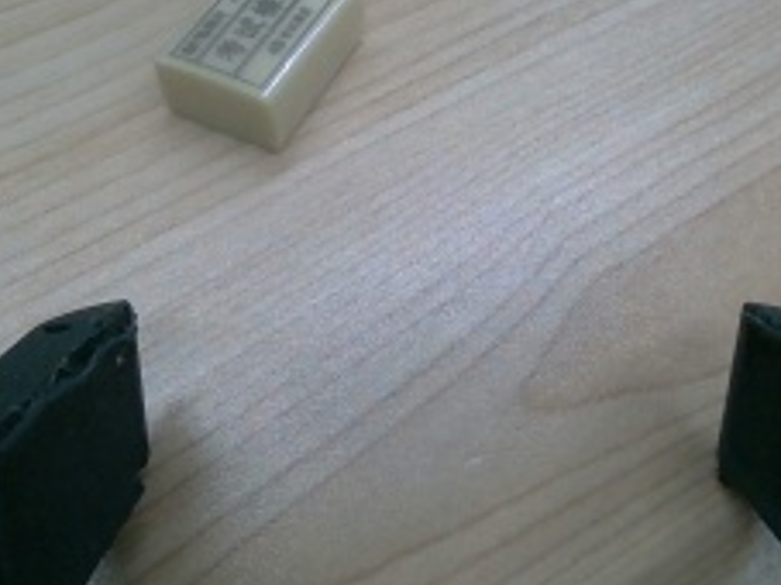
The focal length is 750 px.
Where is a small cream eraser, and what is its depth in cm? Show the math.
Location: (252, 63)
Edges: (210, 4), (323, 88)
Size in the image = √((323 - 210)² + (88 - 4)²) = 141 px
True size ≈ 2.3 cm
Distance = focal length × true size / size in the image = 750 × 2.3 / 141 = 12.2 cm
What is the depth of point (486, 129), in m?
0.130
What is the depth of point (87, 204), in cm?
12.2
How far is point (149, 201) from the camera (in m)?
0.123
